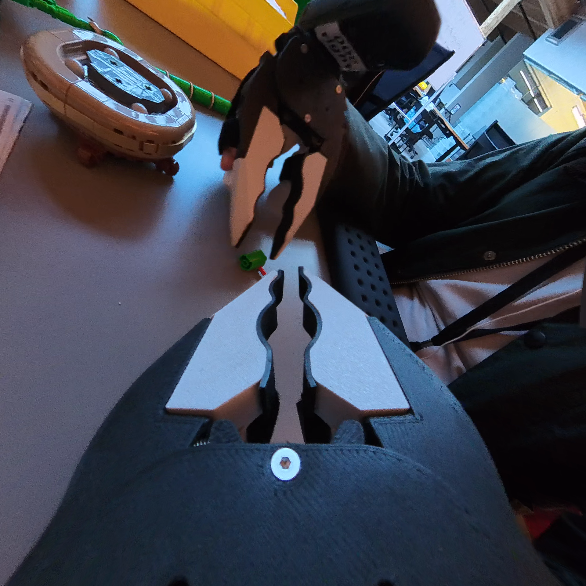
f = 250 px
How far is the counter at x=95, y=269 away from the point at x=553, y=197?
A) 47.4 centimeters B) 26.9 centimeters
A
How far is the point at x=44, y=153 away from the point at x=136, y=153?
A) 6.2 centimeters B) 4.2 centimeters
A
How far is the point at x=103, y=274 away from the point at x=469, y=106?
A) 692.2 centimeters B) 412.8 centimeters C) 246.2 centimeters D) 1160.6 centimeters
A
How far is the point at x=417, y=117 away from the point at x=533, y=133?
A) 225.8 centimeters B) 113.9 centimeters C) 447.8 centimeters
A
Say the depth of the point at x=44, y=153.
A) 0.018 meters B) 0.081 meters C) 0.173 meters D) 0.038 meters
C
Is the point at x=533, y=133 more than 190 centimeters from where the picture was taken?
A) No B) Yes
B
